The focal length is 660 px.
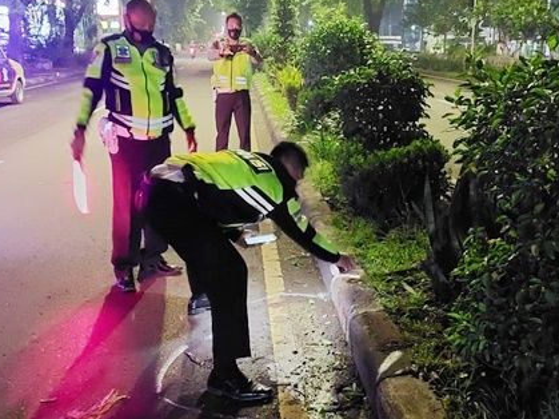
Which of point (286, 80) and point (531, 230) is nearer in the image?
point (531, 230)

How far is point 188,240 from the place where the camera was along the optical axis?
3149 millimetres

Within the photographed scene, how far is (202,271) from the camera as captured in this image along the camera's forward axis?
3151mm

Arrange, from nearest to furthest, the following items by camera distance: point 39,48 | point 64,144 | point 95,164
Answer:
point 95,164 → point 64,144 → point 39,48

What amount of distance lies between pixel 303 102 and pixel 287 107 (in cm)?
351

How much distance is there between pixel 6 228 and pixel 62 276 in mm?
1557

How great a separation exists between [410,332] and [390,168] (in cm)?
198

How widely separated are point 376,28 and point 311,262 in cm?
3149

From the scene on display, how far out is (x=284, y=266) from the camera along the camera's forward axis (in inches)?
207

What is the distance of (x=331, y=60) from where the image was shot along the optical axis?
890 cm

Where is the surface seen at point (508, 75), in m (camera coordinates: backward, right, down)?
(-2.48, 0.88, -0.51)

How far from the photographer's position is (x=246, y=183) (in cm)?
298

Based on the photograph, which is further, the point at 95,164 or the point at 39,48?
the point at 39,48

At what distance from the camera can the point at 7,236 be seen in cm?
600

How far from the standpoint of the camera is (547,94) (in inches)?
90.0

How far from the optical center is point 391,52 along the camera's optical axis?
668 centimetres

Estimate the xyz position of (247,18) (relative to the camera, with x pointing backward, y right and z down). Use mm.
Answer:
(-39147, -1905, -11442)

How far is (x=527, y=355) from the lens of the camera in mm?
2295

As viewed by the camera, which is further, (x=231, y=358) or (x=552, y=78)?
(x=231, y=358)

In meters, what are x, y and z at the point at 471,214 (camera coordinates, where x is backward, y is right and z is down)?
(-3.25, 0.96, 0.02)

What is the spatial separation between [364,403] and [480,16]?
89.5ft

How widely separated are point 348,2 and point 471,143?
34.5 meters

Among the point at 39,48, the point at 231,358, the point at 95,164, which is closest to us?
the point at 231,358
